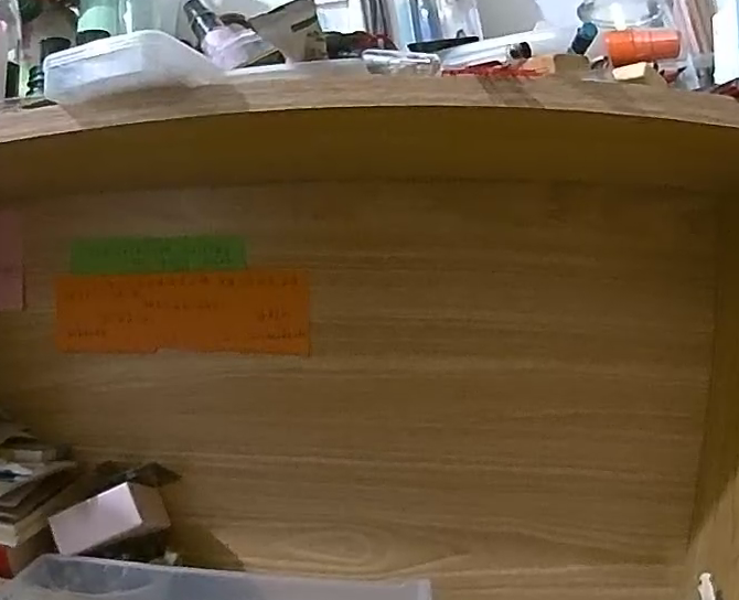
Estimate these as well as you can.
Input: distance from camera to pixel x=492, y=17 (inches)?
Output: ~20.3in
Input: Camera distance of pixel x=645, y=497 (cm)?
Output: ~50.0cm
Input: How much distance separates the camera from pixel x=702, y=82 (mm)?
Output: ~364mm
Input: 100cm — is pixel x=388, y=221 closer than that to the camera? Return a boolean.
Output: True
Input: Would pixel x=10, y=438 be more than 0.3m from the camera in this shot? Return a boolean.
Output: True
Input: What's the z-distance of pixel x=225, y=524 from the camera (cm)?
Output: ~51.5cm
